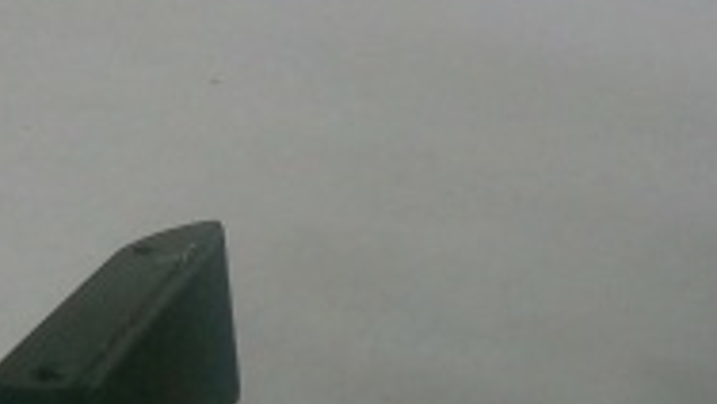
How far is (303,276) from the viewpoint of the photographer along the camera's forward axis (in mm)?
132

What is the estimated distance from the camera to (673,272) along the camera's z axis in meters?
0.125

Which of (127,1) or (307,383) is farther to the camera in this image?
(127,1)

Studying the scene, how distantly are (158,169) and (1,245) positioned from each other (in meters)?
0.027

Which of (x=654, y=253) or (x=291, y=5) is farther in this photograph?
(x=291, y=5)

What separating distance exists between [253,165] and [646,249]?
0.215 feet

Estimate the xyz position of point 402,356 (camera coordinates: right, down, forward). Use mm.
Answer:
(7, 24, 125)

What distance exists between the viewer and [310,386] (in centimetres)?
12.5

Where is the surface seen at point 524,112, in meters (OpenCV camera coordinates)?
(0.029, -0.015, 0.142)

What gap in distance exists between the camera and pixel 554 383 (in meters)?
0.120

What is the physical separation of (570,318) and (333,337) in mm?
37

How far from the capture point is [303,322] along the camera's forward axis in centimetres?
13.0

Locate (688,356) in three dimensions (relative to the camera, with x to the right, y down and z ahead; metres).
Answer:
(0.050, 0.023, 0.119)

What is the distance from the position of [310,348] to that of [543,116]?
56mm

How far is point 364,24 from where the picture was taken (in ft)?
0.511

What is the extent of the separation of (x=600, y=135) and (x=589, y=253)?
0.072 feet

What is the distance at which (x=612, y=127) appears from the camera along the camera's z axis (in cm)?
13.8

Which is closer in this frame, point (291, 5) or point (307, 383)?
point (307, 383)

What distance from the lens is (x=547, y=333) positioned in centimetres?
12.4

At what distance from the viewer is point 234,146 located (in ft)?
0.474

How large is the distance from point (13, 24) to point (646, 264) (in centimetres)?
12.3
